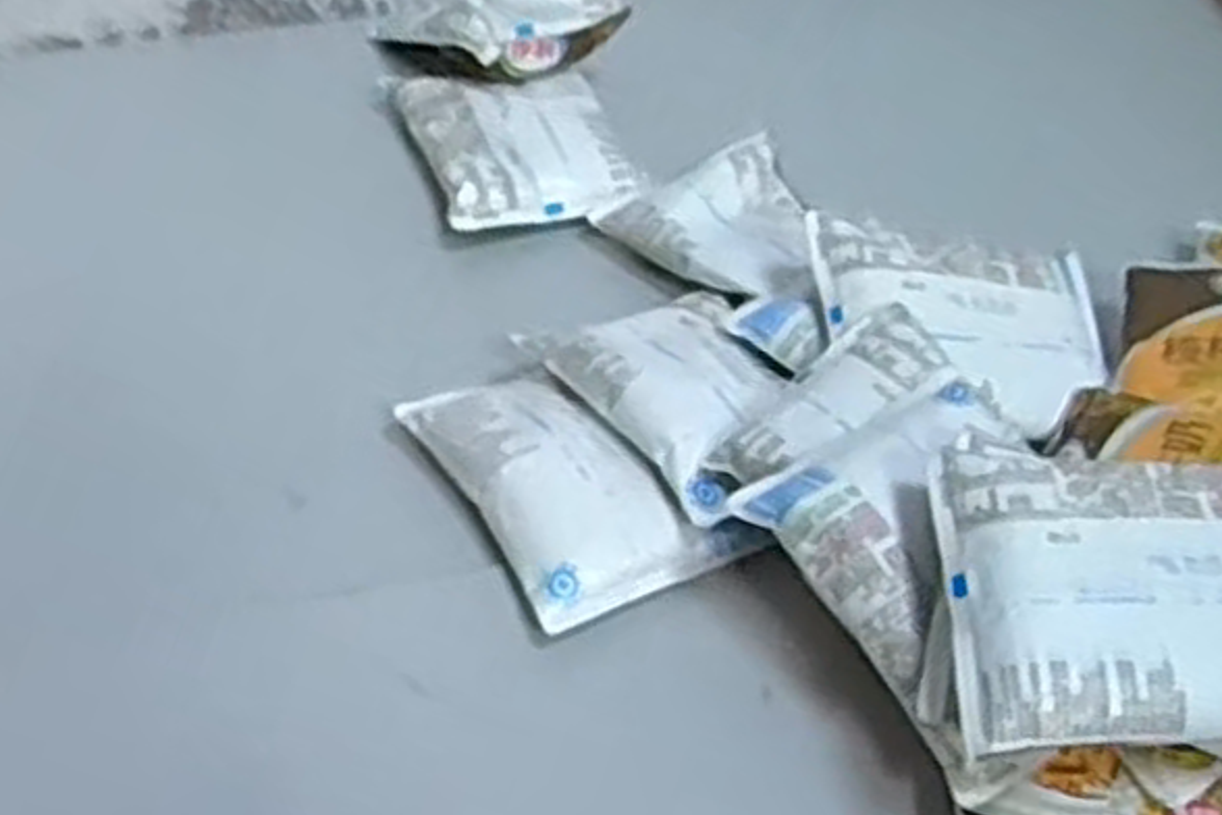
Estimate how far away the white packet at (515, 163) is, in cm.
68.7
